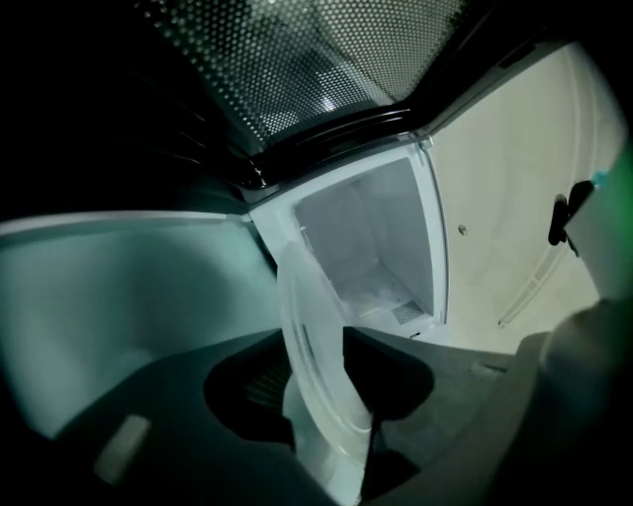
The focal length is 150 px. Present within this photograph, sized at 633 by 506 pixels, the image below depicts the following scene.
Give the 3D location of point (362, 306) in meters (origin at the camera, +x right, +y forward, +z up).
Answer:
(0.107, 0.342, -0.129)

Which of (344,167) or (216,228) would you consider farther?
(344,167)

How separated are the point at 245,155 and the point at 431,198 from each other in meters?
0.210

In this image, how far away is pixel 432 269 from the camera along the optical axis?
196 millimetres

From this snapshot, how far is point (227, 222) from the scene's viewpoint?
14.3cm

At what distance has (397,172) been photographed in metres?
0.183

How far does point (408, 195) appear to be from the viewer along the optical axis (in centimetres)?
18.4

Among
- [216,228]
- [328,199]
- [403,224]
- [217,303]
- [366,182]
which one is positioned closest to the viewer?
[217,303]

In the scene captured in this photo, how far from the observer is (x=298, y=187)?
0.157 m

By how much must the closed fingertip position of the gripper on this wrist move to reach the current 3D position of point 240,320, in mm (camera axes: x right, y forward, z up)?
(-72, 0, -2)

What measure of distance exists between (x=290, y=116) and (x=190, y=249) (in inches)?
4.35

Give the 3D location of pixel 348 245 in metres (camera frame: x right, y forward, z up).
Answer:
(0.094, 0.456, 0.025)

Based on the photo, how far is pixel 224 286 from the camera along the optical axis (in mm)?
109

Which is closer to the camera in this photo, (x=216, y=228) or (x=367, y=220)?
(x=216, y=228)

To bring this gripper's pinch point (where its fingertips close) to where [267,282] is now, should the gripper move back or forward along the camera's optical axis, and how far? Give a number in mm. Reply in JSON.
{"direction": "forward", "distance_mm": 68}

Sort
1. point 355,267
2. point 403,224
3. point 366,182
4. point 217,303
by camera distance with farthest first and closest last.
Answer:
point 355,267 > point 366,182 > point 403,224 > point 217,303

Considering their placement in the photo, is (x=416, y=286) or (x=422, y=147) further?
(x=416, y=286)

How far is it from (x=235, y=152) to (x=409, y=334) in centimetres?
35.4

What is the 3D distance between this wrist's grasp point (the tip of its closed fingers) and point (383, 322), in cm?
22.8

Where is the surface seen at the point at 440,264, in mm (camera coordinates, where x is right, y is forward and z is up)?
(188, 192, -17)

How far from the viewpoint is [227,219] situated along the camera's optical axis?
0.137 meters

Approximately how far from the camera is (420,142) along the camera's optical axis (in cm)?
13.3

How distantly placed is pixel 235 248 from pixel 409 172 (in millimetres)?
223

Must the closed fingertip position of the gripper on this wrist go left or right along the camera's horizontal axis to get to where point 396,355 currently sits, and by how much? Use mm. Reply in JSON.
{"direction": "right", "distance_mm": 23}

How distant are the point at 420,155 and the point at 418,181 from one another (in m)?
0.033

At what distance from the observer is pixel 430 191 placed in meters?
0.158

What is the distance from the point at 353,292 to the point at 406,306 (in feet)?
0.508
